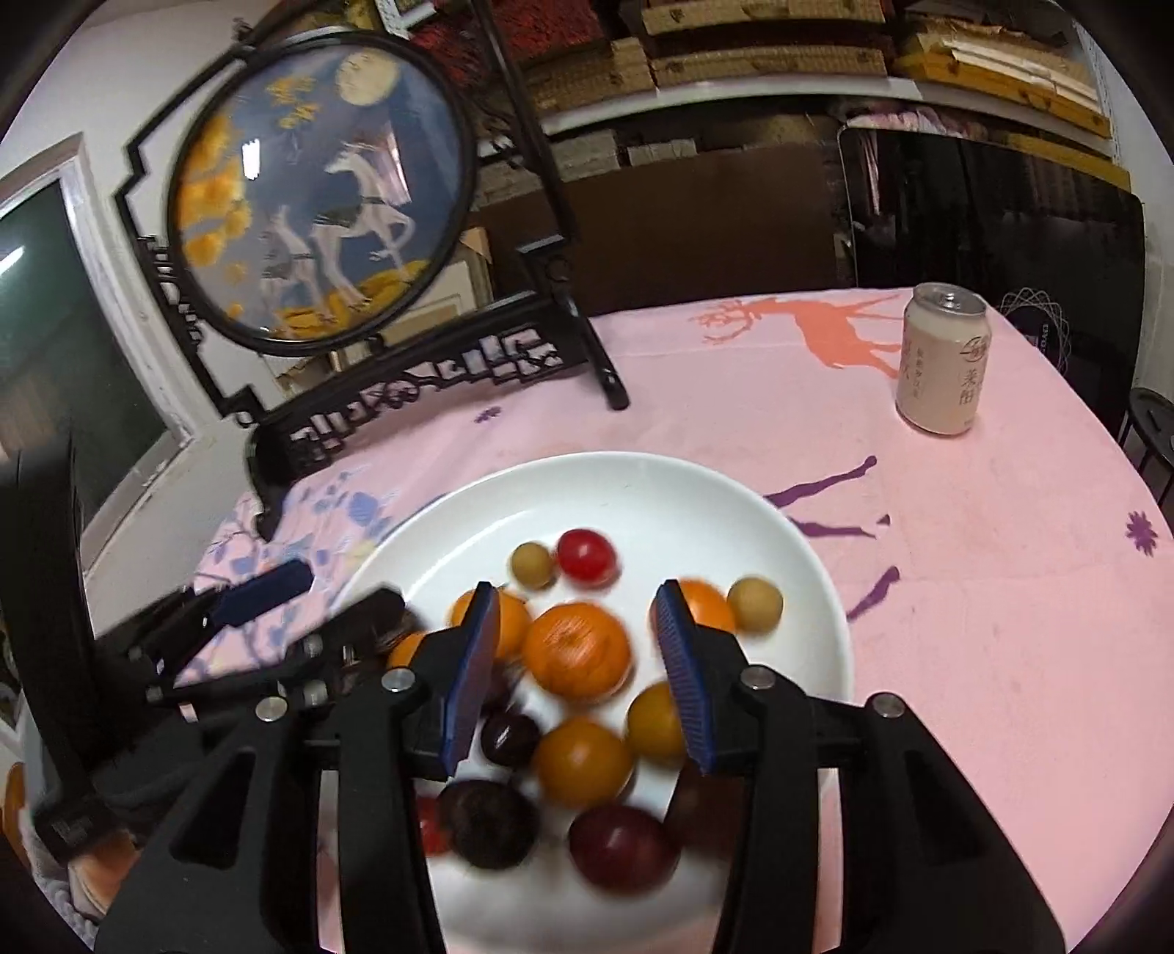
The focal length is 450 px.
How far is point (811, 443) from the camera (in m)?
0.264
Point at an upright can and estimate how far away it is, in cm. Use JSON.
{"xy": [942, 360], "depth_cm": 19.9}
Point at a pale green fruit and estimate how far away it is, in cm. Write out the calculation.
Position in the image: (531, 565)
Edges: (524, 544), (541, 590)
Size in pixels = sqrt((541 - 524)^2 + (590 - 544)^2) = 49 px
True size ≈ 2.5 cm
Distance = focal length * true size / size in pixels = 450 * 2.5 / 49 = 23.0 cm
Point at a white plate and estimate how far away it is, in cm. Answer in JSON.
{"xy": [660, 487], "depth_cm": 24.1}
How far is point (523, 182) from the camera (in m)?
0.923
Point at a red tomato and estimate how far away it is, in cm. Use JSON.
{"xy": [585, 555], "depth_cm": 21.5}
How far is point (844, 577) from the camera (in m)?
0.189
